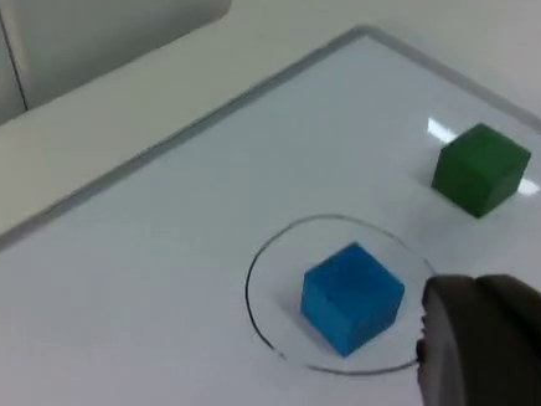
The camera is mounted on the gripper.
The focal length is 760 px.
- Which is at less depth: the green cube at (480, 168) or the blue cube at (353, 298)? Answer in a sentence.
- Of the two, the green cube at (480, 168) and the blue cube at (353, 298), the one nearest the camera is the blue cube.
- In this image, is the blue cube at (353, 298) narrower than 3.3 cm? (Y/N)
- N
- The blue cube at (353, 298) to the green cube at (480, 168), how far? Round it. Answer in a sentence.
- Measured in 3D, the distance from the blue cube at (353, 298) to the green cube at (480, 168) is 16 cm.
